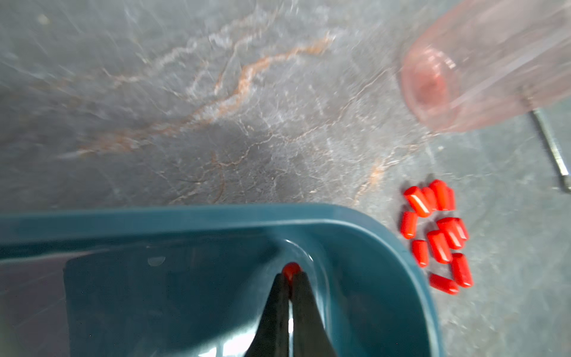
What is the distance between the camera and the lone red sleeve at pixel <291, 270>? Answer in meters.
Roughly 0.095m.

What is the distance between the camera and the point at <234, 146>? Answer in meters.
Roughly 0.119m.

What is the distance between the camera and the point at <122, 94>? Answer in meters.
Roughly 0.104m.

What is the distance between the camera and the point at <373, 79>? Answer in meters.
Roughly 0.160m.

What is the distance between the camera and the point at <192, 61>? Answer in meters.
Roughly 0.117m.

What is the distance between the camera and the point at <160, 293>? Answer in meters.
Roughly 0.096m.

